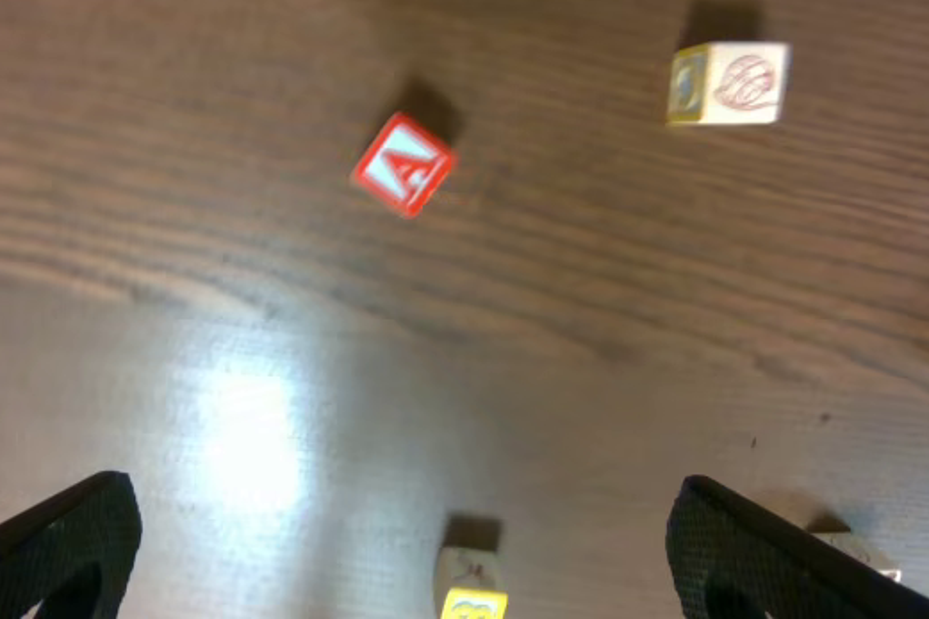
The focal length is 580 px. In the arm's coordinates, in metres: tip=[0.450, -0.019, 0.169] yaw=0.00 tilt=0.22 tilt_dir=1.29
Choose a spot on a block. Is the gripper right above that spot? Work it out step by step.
Block: pixel (728, 74)
Where the gripper would land: (372, 280)
Offset right in the image ≈ 0.134 m
Offset up in the image ≈ 0.089 m
Image right, in the arm's axes = (cos(yaw), sin(yaw)) = (cos(0.00), sin(0.00)) = (1.000, 0.000)
Image up, in the arm's axes = (-sin(yaw), cos(yaw)) = (0.000, 1.000)
Move = offset right × image right + offset up × image up = 0.134 × (1.000, 0.000) + 0.089 × (0.000, 1.000) = (0.134, 0.089) m
Target = tip + move = (0.450, -0.019) + (0.134, 0.089) = (0.584, 0.070) m
Distance to move = √(0.134² + 0.089²) = 0.161 m
Lined up (within 0.02 m)? 0.161 ≥ 0.02, so no
